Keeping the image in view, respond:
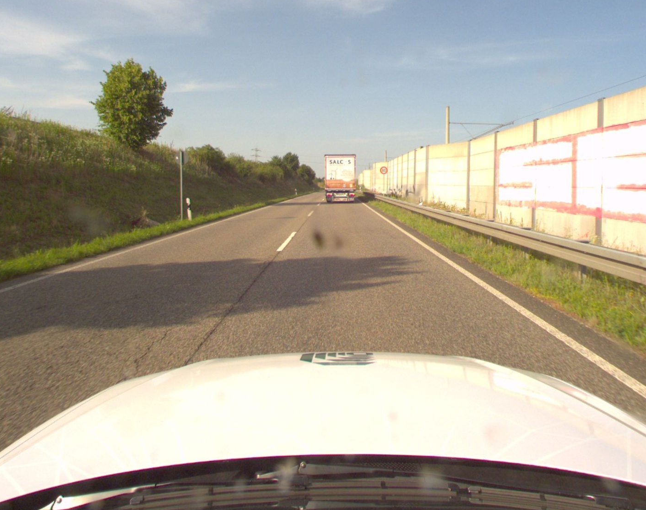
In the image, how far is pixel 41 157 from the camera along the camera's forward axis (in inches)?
705

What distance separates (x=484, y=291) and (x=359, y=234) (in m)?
7.78

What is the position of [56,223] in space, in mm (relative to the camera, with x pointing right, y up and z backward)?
(-8152, 995, -13804)

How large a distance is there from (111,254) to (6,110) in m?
14.3

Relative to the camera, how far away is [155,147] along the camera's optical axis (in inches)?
1381

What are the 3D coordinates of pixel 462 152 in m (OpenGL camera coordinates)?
(9.73, 7.03, -30.13)

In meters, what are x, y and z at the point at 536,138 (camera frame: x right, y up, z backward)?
(9.61, 5.19, -19.34)

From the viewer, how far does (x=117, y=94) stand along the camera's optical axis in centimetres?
2753

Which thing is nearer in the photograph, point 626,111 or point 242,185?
point 626,111

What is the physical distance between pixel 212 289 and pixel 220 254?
11.5ft

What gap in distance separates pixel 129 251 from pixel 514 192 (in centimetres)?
1865

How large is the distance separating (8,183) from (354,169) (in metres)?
24.9

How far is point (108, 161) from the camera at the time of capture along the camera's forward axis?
22.4 m

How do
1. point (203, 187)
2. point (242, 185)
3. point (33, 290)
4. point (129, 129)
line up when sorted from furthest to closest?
point (242, 185), point (203, 187), point (129, 129), point (33, 290)

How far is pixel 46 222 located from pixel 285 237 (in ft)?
23.3

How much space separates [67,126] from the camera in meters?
24.2

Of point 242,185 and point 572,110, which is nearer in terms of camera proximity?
point 572,110

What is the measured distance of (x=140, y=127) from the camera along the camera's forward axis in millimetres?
28782

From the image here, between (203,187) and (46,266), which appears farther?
(203,187)

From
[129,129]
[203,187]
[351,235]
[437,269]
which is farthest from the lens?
[203,187]

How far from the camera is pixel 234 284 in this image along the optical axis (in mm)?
7160

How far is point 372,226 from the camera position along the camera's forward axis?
1635cm

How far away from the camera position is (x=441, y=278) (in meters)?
7.37
